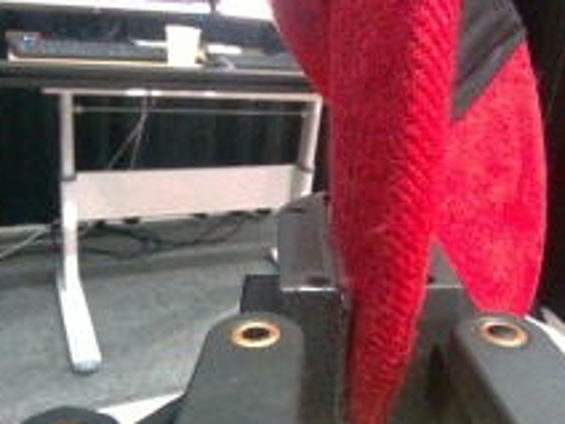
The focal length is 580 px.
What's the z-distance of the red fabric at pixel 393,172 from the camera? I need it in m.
I'd say 0.075 m.
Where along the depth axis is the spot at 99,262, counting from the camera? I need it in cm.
Roughly 195.0 cm from the viewpoint.
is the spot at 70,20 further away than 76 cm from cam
Yes.
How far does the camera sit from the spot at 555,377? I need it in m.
Looks like 0.066 m.
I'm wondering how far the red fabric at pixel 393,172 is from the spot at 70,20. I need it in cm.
Estimated: 158.6 cm.
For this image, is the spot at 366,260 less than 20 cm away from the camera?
Yes.
